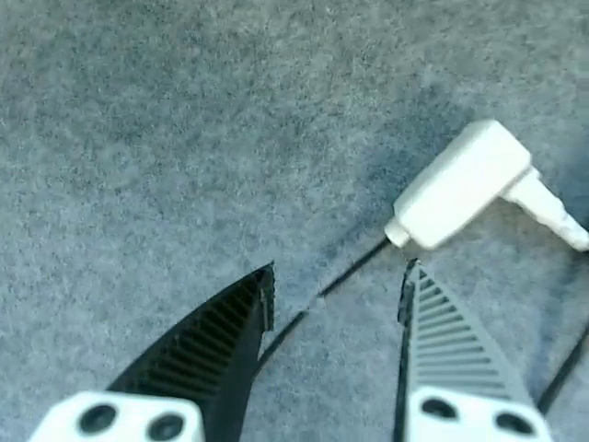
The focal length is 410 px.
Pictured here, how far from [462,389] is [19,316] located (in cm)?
26.5

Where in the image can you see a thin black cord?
(312, 305)

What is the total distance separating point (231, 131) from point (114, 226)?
86 millimetres

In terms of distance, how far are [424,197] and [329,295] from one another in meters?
0.070

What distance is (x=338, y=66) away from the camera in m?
0.193

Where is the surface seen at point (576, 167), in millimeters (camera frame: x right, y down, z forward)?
(117, -23, 172)

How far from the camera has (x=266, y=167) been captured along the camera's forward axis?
0.206m

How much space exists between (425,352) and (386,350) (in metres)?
0.111

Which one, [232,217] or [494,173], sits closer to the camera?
[494,173]

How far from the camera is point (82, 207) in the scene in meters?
0.236

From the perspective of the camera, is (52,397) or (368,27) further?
(52,397)

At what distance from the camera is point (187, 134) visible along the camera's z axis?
0.708 feet

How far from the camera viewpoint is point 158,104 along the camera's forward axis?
218 millimetres

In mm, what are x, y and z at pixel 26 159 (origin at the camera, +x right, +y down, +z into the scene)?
(-155, -37, 243)

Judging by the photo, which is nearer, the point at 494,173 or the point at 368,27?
the point at 494,173

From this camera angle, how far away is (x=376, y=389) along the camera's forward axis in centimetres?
19.9

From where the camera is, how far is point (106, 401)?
75 mm

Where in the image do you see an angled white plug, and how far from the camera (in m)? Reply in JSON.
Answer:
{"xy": [456, 190], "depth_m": 0.153}

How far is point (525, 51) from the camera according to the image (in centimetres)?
17.4
